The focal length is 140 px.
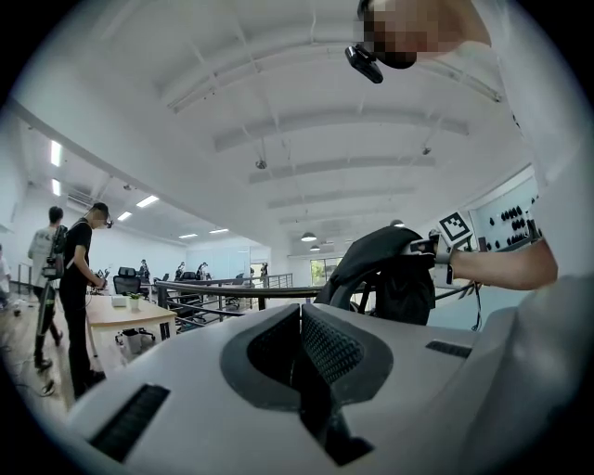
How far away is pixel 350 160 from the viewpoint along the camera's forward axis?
3.127 meters

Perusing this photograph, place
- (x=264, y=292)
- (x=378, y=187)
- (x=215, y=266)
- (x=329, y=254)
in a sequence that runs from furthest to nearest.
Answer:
(x=329, y=254)
(x=215, y=266)
(x=378, y=187)
(x=264, y=292)

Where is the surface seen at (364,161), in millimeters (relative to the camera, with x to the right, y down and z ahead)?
(1667, -1909, 3106)

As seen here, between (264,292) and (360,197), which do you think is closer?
(264,292)

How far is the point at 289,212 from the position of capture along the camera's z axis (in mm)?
5424

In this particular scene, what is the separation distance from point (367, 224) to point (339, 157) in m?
4.138

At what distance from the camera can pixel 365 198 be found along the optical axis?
445.6 centimetres

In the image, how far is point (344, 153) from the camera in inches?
114.31

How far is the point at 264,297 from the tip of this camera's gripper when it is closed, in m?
1.064

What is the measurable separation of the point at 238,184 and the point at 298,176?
63.95 inches

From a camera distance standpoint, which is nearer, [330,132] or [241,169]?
[330,132]

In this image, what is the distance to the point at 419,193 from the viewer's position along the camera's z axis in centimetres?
400.6

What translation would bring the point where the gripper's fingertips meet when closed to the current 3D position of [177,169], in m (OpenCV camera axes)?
(-1.804, -1.069, 1.478)

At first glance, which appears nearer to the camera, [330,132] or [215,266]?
[330,132]

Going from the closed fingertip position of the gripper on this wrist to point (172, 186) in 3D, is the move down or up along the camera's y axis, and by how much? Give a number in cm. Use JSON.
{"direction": "up", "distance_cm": 76.7}

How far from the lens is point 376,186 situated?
4.074 metres

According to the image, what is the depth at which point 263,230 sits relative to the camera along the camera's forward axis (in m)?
4.765

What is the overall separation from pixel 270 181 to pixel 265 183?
158 mm

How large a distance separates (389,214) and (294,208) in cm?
410.1

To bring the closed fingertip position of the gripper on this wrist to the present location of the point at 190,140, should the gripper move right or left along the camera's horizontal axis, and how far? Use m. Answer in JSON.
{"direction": "left", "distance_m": 1.825}

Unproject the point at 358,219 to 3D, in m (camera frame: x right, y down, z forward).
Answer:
(2.664, -0.788, 5.874)

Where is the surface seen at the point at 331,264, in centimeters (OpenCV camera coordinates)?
(180.0, 148.9, 733.4)

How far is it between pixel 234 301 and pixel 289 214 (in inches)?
146.11

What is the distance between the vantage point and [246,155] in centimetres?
274.2

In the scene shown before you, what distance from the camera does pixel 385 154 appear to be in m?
2.825

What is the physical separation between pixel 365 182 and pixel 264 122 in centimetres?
323.9

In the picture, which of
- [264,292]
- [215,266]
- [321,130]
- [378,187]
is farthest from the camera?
[215,266]
